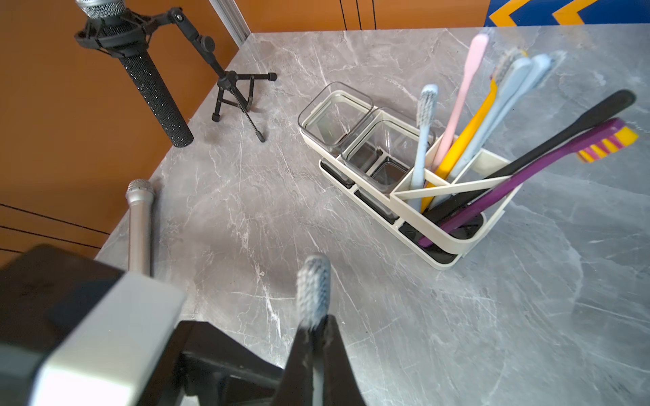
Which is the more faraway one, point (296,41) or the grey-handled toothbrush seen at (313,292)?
Point (296,41), I'd say.
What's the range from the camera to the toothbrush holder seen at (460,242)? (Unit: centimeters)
The toothbrush holder seen at (460,242) sits about 17.3cm away.
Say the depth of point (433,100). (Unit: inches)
I'd say 5.6in.
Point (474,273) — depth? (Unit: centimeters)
It's 25.7cm away.
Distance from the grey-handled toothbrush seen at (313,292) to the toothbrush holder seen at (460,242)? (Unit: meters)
Looks like 0.140m.
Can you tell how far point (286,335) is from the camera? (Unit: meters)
Close to 0.297m.
